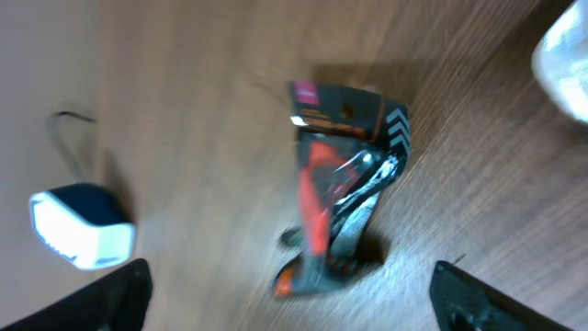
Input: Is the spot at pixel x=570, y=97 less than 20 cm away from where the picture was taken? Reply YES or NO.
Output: YES
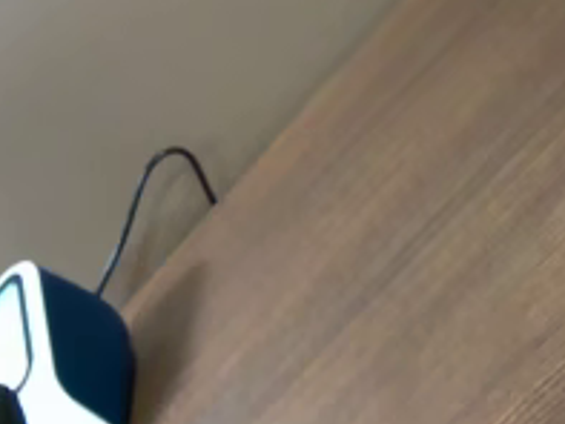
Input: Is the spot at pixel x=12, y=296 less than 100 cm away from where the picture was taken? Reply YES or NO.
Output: YES
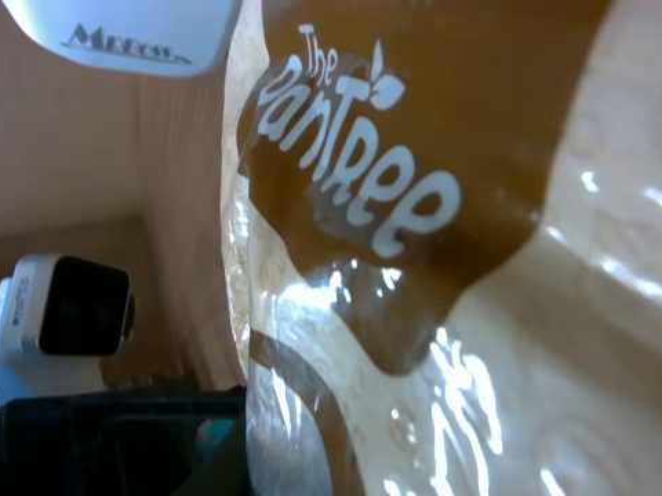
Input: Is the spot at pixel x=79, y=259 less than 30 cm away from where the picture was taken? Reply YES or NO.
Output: YES
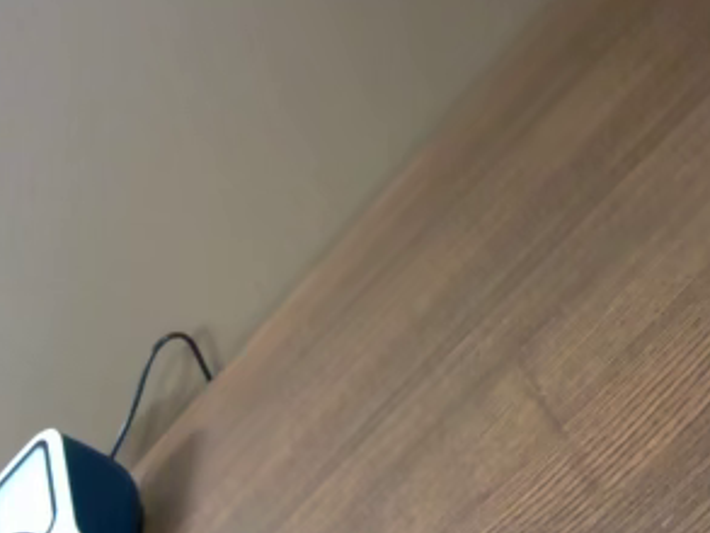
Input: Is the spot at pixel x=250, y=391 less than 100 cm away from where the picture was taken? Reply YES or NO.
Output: YES
